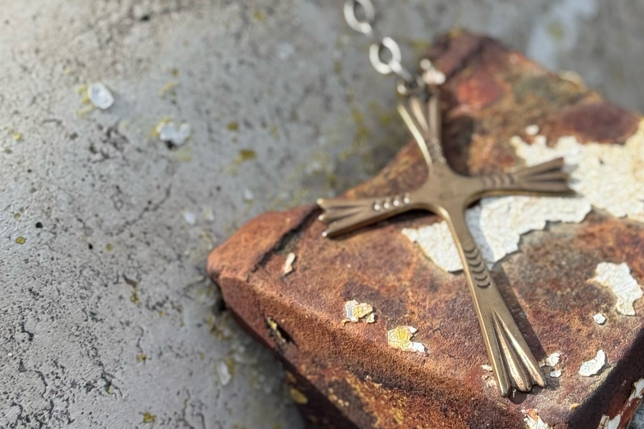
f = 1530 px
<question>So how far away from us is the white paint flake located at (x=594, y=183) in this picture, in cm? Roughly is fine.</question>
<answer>24</answer>
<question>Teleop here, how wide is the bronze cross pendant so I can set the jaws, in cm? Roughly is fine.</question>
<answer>4</answer>
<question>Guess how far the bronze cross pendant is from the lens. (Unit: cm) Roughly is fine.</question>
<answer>24</answer>
